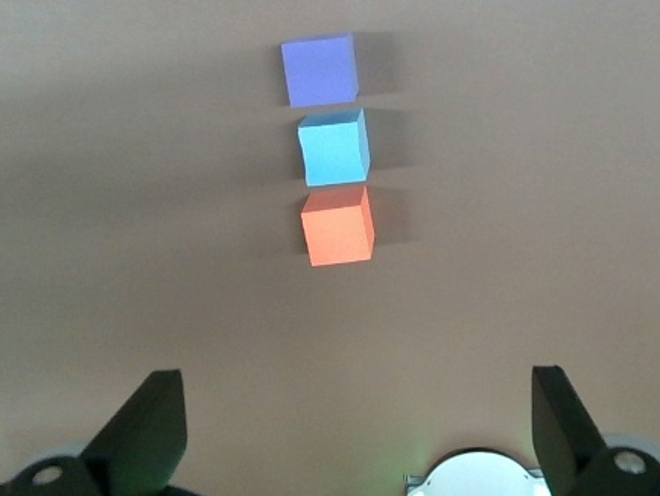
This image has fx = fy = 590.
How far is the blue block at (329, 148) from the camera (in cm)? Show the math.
Actual span ≈ 6.3 cm
Edges: (304, 152), (367, 144)
Apparent span = √((367 - 304)² + (152 - 144)²) = 64 px
Distance = focal length · actual span / apparent span = 590 · 6.3 / 64 = 58.1 cm
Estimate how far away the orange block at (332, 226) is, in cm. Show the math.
Actual span ≈ 6.7 cm
Edges: (304, 230), (371, 221)
Apparent span = √((371 - 304)² + (230 - 221)²) = 68 px
Distance = focal length · actual span / apparent span = 590 · 6.7 / 68 = 58.1 cm
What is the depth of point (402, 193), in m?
0.644
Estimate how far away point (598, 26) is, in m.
0.581
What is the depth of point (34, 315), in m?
0.709
